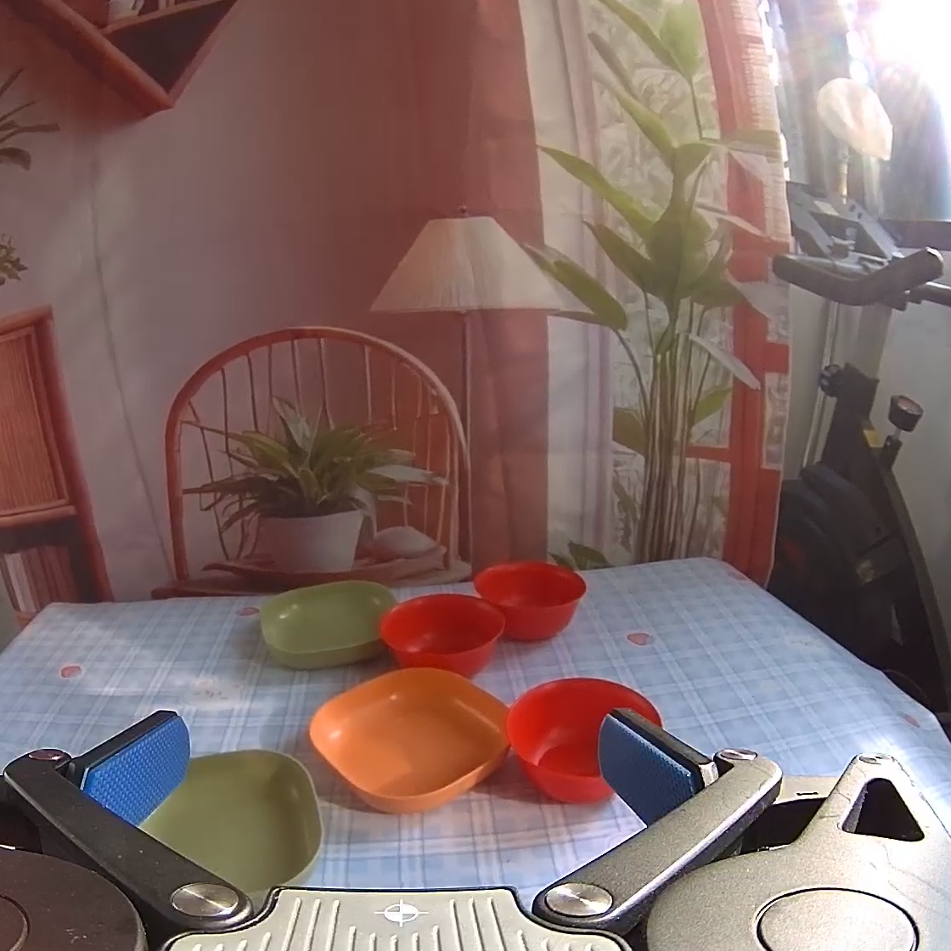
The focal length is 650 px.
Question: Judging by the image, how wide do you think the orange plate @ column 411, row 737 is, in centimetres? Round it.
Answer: Somewhere near 14 centimetres.

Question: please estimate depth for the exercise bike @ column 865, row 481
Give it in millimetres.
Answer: 743 millimetres, roughly.

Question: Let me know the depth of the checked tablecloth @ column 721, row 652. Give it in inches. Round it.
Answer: Estimated at 23 inches.

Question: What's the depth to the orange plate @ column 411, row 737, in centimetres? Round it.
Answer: It's about 51 centimetres away.

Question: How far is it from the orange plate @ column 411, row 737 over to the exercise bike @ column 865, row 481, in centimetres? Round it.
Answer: Roughly 76 centimetres.

